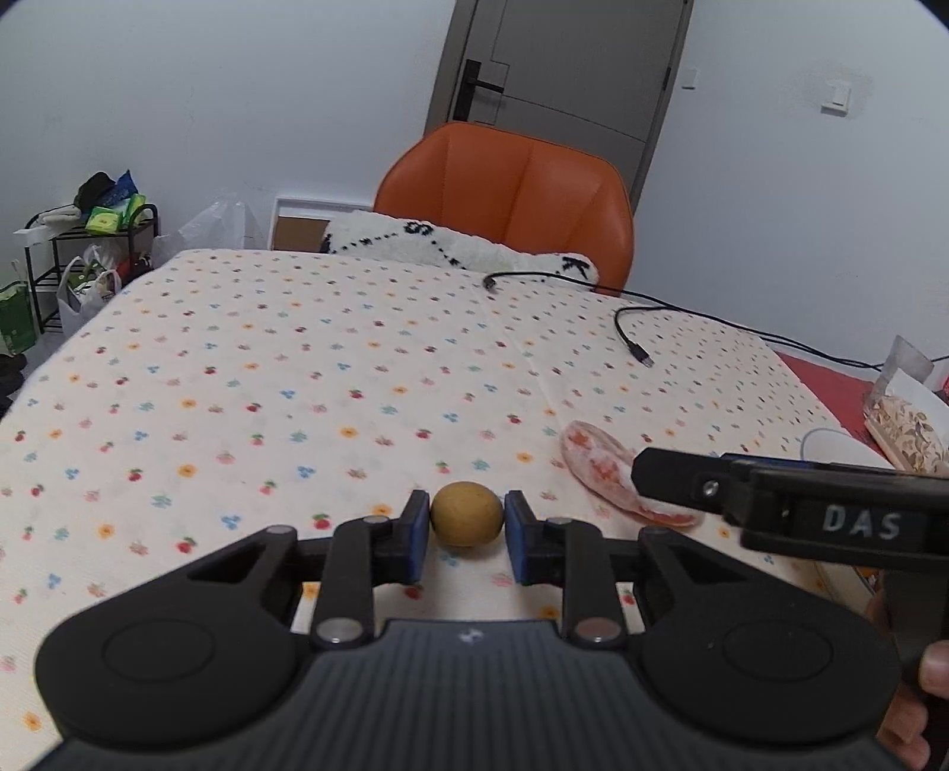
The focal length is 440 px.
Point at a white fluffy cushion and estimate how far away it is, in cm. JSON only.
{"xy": [451, 247], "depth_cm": 70.4}
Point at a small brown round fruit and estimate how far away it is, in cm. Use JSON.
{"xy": [466, 513], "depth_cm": 14.7}
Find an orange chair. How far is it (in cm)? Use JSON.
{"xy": [510, 190], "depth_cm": 77.5}
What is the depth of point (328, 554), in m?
0.084
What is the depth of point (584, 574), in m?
0.078
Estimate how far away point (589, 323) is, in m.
0.397
